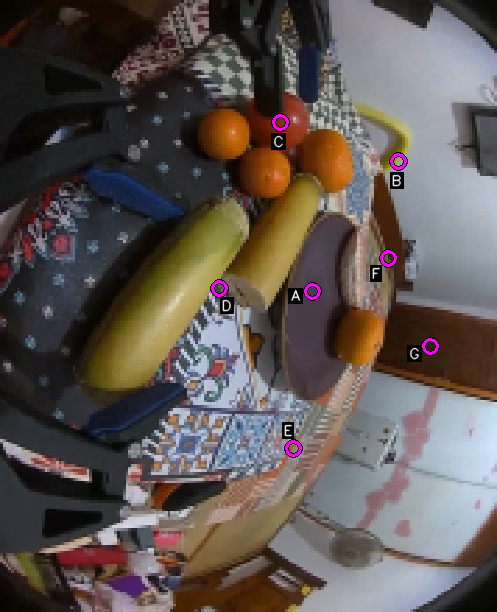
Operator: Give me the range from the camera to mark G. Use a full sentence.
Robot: The camera is separated from mark G by 1932mm.
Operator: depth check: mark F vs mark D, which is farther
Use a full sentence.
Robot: In terms of distance to the camera, between mark F and mark D the larger belongs to mark F.
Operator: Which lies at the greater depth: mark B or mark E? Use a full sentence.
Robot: Of mark B and mark E, the more distant from the viewpoint is mark B.
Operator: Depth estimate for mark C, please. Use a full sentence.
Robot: Along the camera's viewing axis, mark C is 121mm out.
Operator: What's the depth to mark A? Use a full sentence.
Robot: The depth of mark A is 222mm.
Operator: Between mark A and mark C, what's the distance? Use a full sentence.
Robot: The straight-line distance between mark A and mark C is 153mm.
